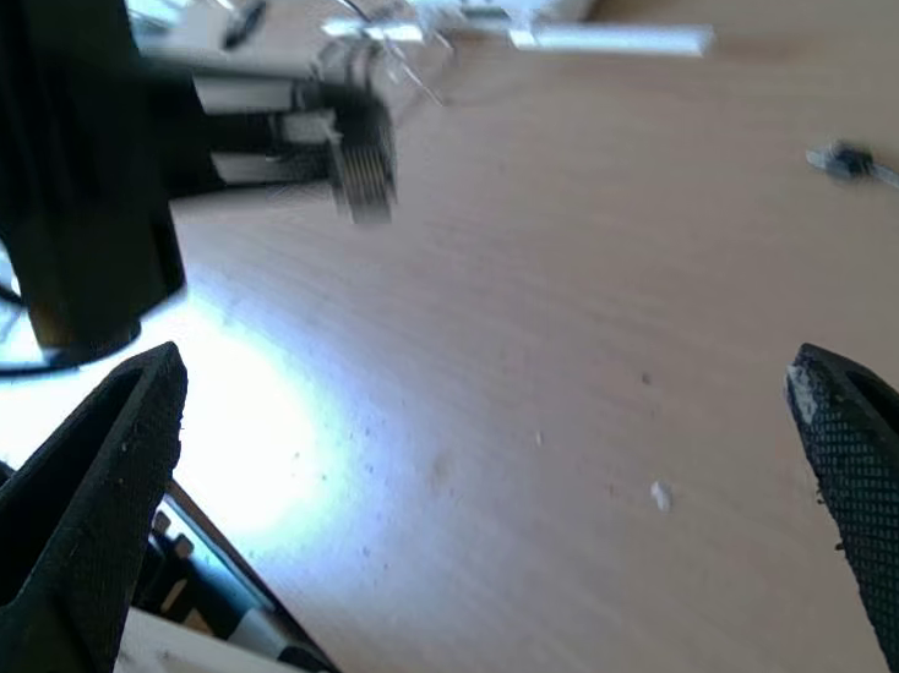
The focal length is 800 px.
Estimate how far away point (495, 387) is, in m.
0.47
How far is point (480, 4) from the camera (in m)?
0.59
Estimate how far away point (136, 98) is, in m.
0.18
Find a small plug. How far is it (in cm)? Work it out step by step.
Position in the image: (844, 159)
Edges: (807, 161), (873, 161)
Span in the image = 873 − 807 = 66 px
True span ≈ 3.0 cm
Depth = focal length × true span ÷ span in the image = 800 × 3.0 ÷ 66 = 36.4 cm
